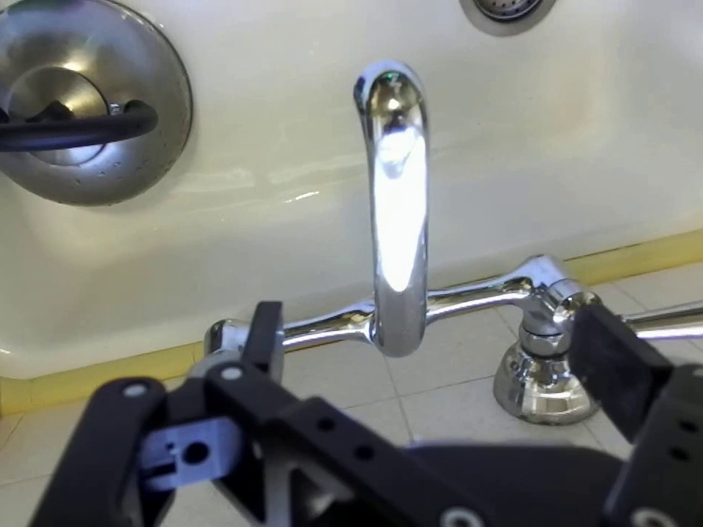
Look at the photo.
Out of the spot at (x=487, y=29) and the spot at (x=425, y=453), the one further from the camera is the spot at (x=487, y=29).
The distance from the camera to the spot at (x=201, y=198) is 0.59 m.
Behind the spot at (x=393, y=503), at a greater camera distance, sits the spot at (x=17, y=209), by 0.46 m.
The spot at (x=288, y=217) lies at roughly 0.61 m from the camera.
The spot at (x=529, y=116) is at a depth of 0.60 m.
